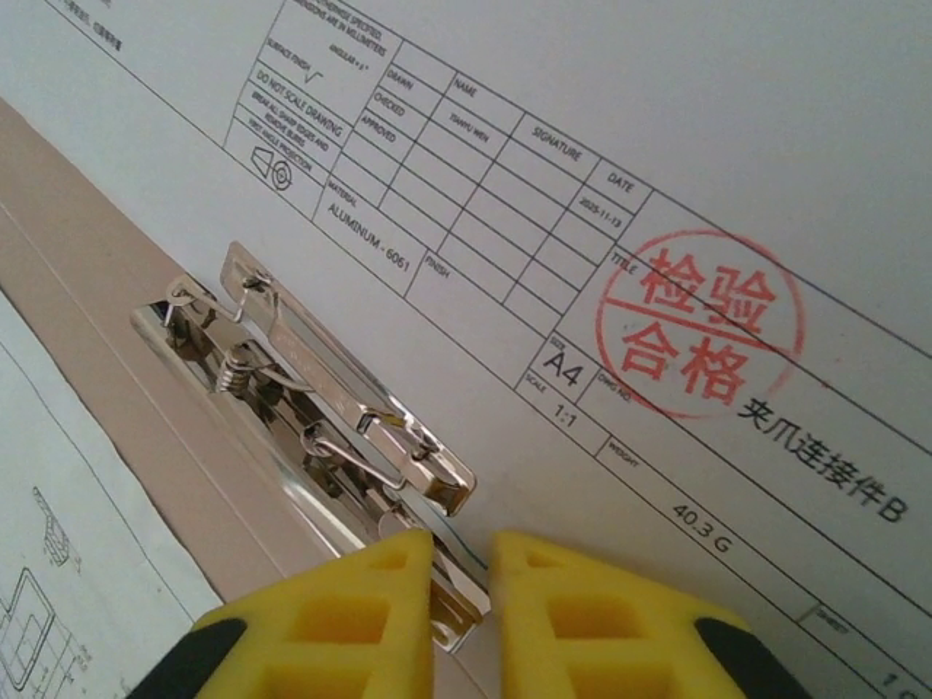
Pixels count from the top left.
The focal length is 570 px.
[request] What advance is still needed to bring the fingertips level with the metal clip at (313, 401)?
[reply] about 2.2 centimeters
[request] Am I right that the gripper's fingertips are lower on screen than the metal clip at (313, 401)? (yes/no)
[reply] yes
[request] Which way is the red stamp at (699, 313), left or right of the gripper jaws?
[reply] right
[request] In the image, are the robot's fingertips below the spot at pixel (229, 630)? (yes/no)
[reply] no
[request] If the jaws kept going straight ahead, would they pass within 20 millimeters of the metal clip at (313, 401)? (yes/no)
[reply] no
